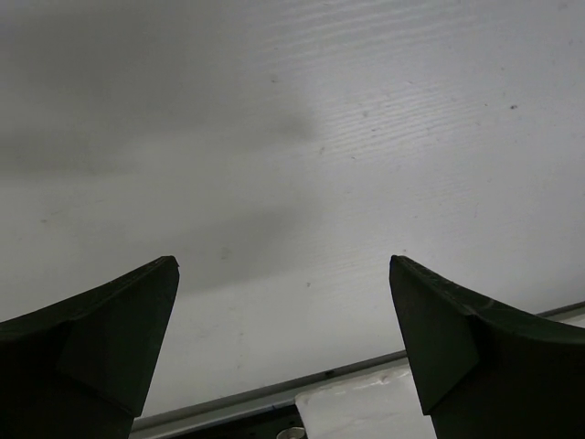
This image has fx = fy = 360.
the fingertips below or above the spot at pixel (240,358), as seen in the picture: above
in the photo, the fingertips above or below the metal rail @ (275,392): above
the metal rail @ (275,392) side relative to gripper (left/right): left
